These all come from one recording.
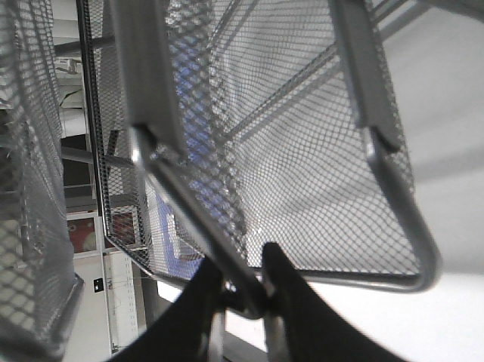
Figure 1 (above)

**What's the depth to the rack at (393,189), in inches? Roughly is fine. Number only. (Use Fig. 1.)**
4

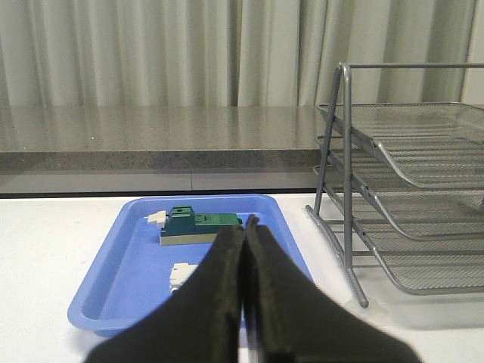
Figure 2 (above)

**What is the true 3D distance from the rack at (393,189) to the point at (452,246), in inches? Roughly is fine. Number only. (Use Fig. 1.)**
4

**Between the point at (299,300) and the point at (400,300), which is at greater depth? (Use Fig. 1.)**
point at (400,300)

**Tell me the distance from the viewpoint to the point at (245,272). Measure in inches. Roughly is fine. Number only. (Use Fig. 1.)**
4

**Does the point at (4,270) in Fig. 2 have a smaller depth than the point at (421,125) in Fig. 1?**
no

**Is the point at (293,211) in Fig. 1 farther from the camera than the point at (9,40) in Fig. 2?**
no

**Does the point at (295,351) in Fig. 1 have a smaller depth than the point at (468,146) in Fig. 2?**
yes

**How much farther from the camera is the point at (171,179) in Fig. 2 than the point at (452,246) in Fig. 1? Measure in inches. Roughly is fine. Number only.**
23

